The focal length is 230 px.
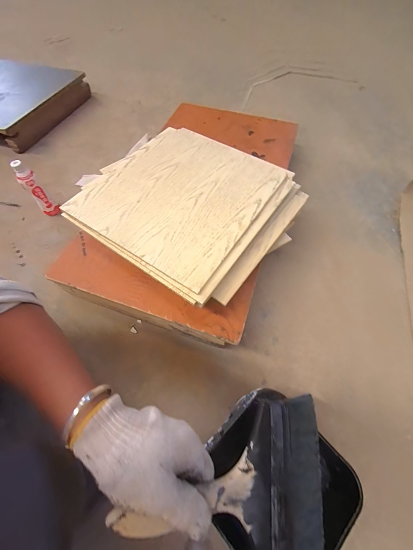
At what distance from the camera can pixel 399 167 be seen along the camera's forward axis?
3.141 ft

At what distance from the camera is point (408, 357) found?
59.5cm

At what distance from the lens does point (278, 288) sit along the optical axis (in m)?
0.720

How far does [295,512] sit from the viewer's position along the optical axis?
0.246 metres

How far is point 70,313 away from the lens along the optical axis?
68.7cm

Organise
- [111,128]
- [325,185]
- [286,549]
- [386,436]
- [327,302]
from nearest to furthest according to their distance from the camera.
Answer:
[286,549], [386,436], [327,302], [325,185], [111,128]

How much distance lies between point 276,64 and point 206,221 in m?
1.416

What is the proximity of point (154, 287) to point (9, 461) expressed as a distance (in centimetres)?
40.3

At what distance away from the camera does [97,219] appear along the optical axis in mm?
585

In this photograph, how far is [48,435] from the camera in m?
0.250

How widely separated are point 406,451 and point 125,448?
65.1 cm

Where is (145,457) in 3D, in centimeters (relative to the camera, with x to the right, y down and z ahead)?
(-5.2, 15.7, 19.6)

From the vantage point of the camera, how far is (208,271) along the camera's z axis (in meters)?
0.515

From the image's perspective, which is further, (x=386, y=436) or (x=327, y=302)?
(x=327, y=302)

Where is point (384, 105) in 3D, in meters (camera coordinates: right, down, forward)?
(0.951, -0.906, 1.212)

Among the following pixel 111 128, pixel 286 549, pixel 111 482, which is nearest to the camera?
pixel 111 482

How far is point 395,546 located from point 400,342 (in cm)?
41.7

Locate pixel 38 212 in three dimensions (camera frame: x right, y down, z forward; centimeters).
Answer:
(-62.6, -23.5, 85.0)

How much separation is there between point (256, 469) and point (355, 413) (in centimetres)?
46.3

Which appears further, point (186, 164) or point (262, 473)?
point (186, 164)

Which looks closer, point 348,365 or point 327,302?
point 348,365

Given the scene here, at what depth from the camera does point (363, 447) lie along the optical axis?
0.522m

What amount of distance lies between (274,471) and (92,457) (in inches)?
7.40
